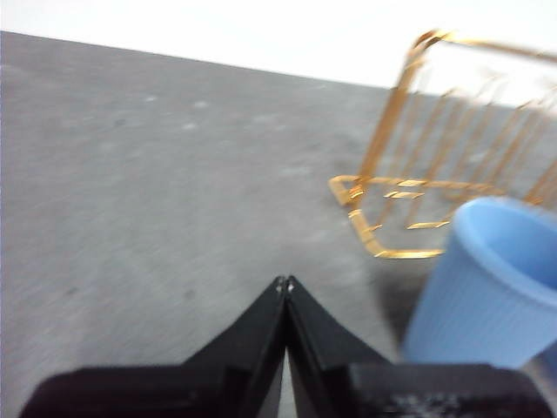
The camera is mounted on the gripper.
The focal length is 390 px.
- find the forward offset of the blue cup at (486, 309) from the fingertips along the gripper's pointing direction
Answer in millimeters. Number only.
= 54
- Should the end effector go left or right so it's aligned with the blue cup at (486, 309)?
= right
